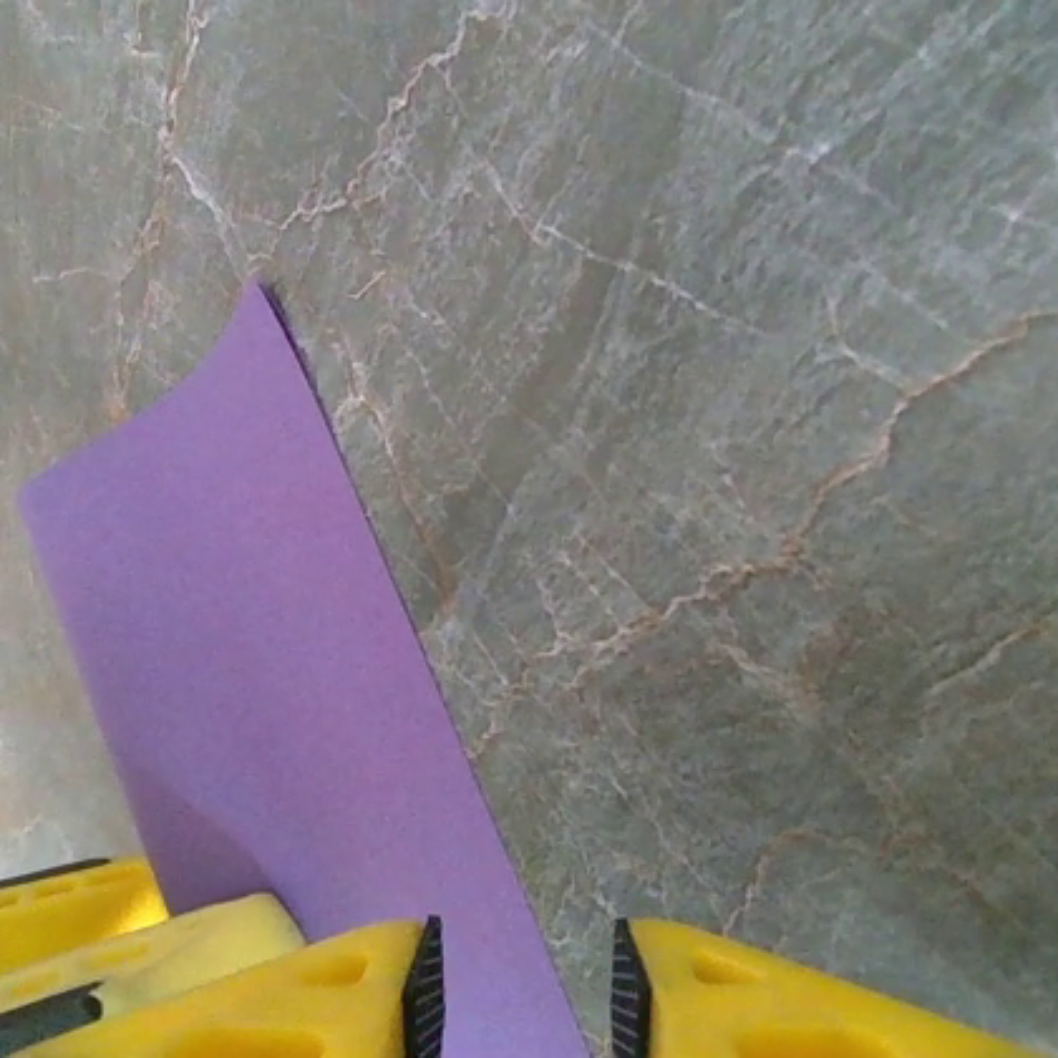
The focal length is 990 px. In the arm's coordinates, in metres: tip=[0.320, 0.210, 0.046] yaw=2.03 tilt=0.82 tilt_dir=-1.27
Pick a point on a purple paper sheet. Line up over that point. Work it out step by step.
Purple paper sheet: pixel (273, 716)
Going straight down, the gripper lands at: (717, 846)
Gap right in the image ≈ -0.090 m
Gap up in the image ≈ -0.013 m (measured parallel to the ground, though from here the point appears above the landing spot)
Image right, in the arm's axes = (cos(yaw), sin(yaw)) = (cos(2.03), sin(2.03)) = (-0.443, 0.896)
Image up, in the arm's axes = (-sin(yaw), cos(yaw)) = (-0.896, -0.443)
Move = gap right * image right + gap up * image up = -0.090 * (-0.443, 0.896) + (-0.013) * (-0.896, -0.443) = (0.052, -0.075) m
Goal = tip + move = (0.320, 0.210) + (0.052, -0.075) = (0.372, 0.135) m
Length of the move = sqrt(0.052^2 + (-0.075)^2) = 0.091 m
Already lined up (within 0.02 m)? 0.091 >= 0.02, so no
